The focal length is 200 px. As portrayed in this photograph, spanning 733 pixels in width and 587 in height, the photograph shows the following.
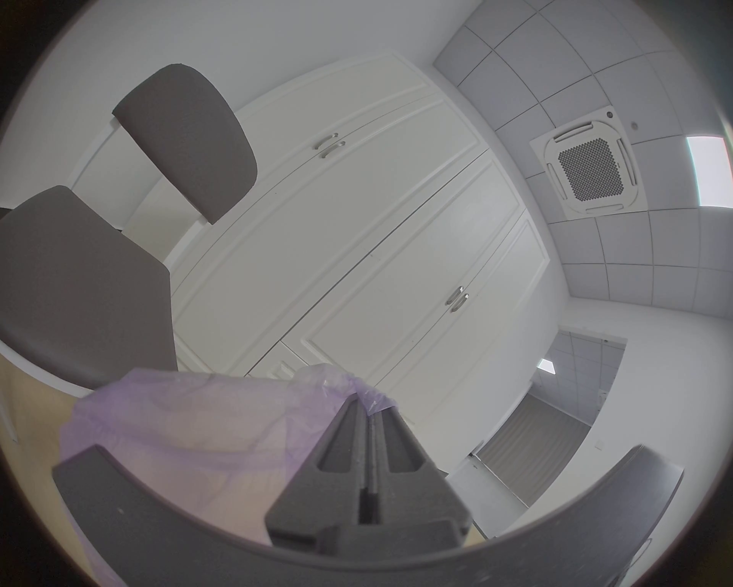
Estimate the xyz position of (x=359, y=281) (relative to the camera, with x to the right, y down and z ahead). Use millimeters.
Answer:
(-24, -46, 697)

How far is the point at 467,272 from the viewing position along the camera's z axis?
2.653ft

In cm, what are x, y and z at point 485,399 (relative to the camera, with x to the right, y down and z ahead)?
(120.3, 105.7, 166.5)

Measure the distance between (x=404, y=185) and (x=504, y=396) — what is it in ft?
7.578

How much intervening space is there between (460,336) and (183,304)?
112.9 cm

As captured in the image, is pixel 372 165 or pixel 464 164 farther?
pixel 464 164

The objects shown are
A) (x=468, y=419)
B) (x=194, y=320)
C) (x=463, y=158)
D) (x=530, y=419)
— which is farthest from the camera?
(x=530, y=419)

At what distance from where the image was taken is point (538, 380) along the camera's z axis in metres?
4.140

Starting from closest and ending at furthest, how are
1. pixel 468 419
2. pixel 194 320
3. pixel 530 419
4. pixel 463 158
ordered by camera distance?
pixel 194 320
pixel 463 158
pixel 468 419
pixel 530 419

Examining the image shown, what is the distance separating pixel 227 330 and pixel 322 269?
0.401 meters

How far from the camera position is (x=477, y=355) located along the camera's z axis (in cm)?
87.4

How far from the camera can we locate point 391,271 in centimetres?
72.3

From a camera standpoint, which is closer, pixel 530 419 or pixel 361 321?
pixel 361 321

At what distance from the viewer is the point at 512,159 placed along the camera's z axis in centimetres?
154.9

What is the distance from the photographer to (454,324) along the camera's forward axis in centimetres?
81.8

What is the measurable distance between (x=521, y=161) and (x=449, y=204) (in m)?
1.802

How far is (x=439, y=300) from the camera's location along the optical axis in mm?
786

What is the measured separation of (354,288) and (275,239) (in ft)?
1.041

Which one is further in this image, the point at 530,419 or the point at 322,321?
the point at 530,419

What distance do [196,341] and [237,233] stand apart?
16.50 inches

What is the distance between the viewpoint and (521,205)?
0.874m

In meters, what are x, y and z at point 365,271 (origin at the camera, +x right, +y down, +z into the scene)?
(-0.001, -0.082, 0.699)

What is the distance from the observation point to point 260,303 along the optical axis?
24.46 inches
